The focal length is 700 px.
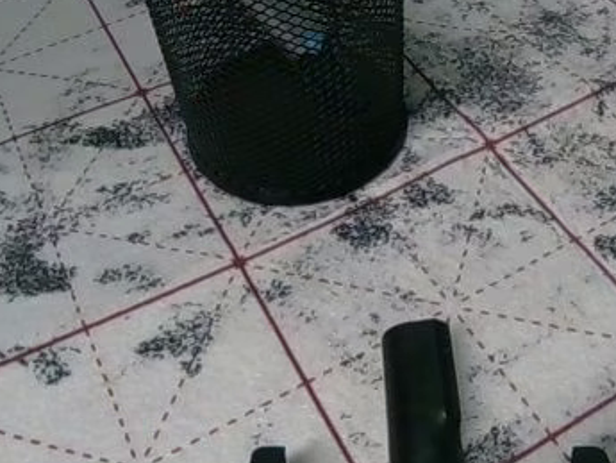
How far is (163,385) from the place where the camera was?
210mm

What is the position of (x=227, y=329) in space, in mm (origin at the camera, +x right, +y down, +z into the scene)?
(-24, 30, 219)

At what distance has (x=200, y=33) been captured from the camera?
0.664ft

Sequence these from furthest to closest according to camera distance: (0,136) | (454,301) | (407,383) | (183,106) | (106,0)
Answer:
(106,0)
(0,136)
(183,106)
(454,301)
(407,383)

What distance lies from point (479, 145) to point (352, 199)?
53mm

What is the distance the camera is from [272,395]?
0.204 meters

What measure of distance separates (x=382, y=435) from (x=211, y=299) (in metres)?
0.071

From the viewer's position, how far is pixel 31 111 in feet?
0.951

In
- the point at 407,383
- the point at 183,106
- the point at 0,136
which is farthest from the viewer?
the point at 0,136

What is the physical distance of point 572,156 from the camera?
247 mm

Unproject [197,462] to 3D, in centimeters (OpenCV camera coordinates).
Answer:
(-3.0, 6.3, 19.4)

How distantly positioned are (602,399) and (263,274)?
0.365 ft

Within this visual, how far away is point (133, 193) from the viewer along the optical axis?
258mm

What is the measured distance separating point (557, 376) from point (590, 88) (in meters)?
0.128

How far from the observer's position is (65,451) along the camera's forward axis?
201 mm

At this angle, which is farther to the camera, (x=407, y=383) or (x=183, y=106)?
(x=183, y=106)

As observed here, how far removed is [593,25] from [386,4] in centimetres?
13.0

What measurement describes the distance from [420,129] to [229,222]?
0.262 feet

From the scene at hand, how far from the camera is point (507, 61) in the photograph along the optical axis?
283 millimetres

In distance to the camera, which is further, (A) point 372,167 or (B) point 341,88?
(A) point 372,167

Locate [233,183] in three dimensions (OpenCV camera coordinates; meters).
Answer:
(-0.025, -0.017, 0.248)

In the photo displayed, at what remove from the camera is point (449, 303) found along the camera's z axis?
8.50 inches

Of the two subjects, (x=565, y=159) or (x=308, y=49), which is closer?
(x=308, y=49)
